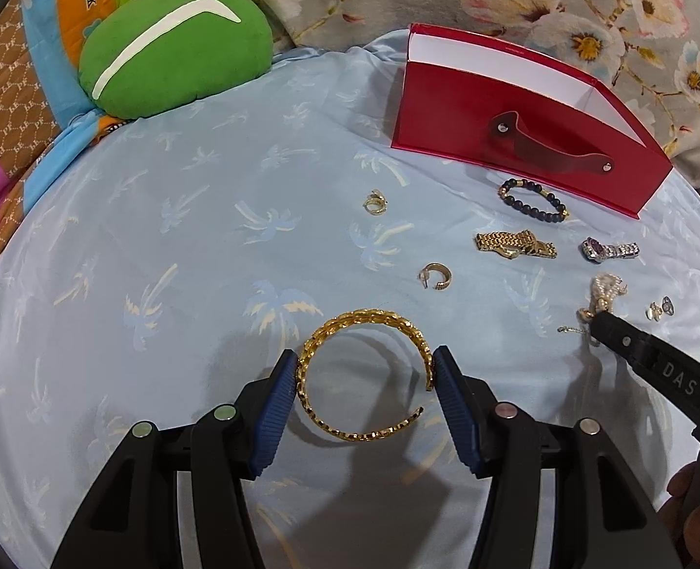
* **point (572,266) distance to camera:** 7.3in
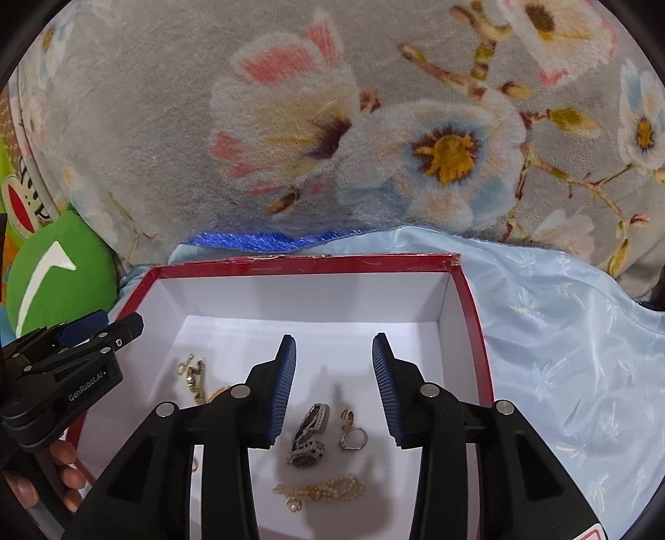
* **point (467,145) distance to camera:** 8.0in
